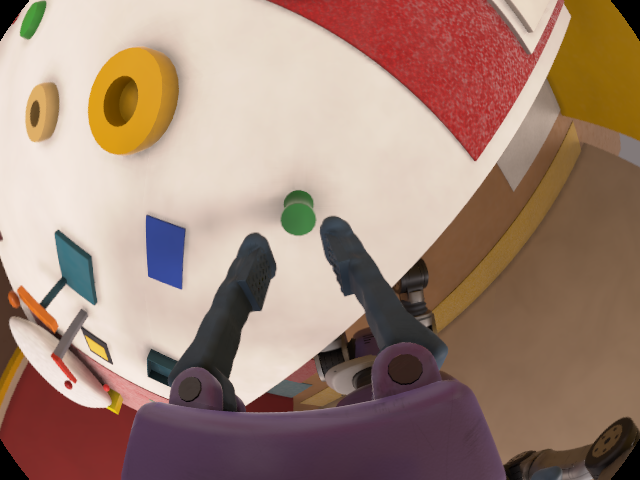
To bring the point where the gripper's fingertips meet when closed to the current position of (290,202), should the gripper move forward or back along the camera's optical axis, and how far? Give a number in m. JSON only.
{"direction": "forward", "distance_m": 0.051}

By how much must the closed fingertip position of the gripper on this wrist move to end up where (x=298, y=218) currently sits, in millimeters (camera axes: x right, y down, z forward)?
(-3, -21, 41)

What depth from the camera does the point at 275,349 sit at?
0.320 metres

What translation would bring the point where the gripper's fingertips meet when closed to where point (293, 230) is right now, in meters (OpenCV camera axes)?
(-0.008, -0.012, 0.046)

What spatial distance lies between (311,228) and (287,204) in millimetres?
31

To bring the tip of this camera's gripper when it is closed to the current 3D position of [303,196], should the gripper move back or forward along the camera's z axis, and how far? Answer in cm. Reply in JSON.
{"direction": "forward", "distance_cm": 6.1}

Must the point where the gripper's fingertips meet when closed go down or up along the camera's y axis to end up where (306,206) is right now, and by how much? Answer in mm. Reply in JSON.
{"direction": "up", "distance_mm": 29}

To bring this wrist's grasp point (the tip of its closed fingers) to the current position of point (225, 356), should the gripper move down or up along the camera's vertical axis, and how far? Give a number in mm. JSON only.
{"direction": "down", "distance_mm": 42}

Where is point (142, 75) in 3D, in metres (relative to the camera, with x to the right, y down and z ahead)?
(-0.143, -0.133, 0.108)

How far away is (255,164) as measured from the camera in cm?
18.3

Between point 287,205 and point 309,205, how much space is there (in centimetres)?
1.9

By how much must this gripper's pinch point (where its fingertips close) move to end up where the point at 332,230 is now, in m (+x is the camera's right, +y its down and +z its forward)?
(0.020, -0.009, -0.017)

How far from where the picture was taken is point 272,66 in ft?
0.466

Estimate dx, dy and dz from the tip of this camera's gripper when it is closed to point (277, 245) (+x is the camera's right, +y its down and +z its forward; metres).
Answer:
(-0.029, 0.002, 0.091)

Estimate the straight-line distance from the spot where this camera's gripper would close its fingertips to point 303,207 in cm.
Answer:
4.6

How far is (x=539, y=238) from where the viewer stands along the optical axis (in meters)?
1.099

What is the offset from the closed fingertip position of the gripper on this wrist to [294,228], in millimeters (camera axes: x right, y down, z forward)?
(-7, -13, 45)

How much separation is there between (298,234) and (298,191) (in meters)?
0.041

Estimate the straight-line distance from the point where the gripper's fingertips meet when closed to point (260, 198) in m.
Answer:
0.087

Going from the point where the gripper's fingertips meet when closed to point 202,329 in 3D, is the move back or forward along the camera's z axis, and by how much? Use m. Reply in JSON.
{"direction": "back", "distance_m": 0.058}
